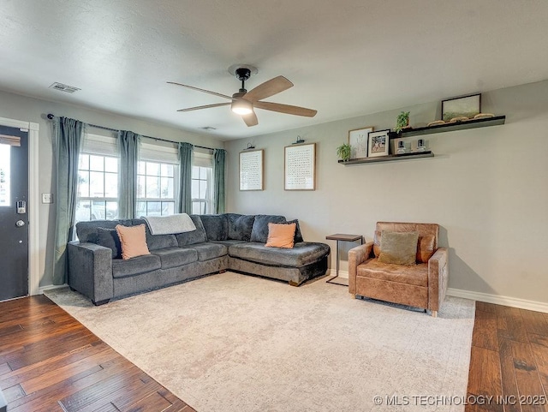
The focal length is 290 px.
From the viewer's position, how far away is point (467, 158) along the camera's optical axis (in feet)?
11.9

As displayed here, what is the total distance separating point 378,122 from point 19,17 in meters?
4.02

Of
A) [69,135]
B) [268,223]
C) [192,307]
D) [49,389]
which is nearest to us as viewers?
[49,389]

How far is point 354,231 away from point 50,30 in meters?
4.16

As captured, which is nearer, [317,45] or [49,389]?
[49,389]

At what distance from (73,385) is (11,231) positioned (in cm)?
267

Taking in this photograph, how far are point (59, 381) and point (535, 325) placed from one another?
4.13 m

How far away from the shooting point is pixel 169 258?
4043mm

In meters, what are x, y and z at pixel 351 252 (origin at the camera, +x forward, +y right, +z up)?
(3.55, 0.95, -0.57)

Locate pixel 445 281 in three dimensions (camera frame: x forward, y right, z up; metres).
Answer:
(3.48, 2.07, -0.91)

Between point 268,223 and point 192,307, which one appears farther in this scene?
point 268,223

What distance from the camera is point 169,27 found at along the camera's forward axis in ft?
7.27

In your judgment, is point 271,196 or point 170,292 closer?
point 170,292

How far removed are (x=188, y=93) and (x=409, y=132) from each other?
2931mm

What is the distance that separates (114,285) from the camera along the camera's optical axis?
3471 millimetres

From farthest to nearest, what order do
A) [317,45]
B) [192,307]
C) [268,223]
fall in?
1. [268,223]
2. [192,307]
3. [317,45]

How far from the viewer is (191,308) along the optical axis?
3246 millimetres

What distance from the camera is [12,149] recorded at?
11.8 ft

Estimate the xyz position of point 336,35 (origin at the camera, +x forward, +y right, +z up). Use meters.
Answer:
(2.29, 0.50, 1.35)

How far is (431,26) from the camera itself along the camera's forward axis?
2.17 metres

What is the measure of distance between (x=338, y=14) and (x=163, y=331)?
300 centimetres

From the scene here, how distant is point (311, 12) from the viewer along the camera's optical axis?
201 centimetres

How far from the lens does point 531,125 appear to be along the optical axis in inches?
129
